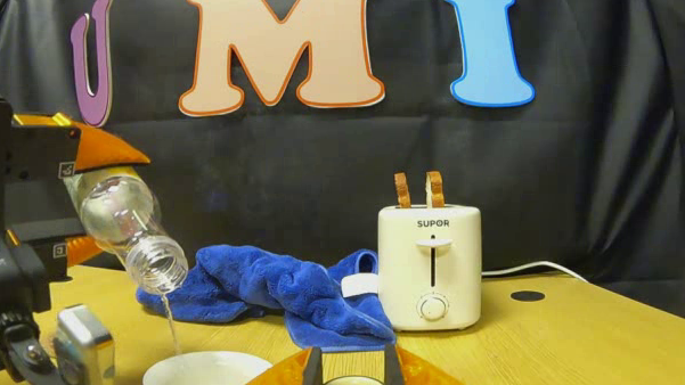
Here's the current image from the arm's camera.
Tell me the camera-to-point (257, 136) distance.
Around 25.6in.
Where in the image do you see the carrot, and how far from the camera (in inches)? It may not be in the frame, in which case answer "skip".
skip
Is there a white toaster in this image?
yes
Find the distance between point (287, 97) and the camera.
25.4in or so.
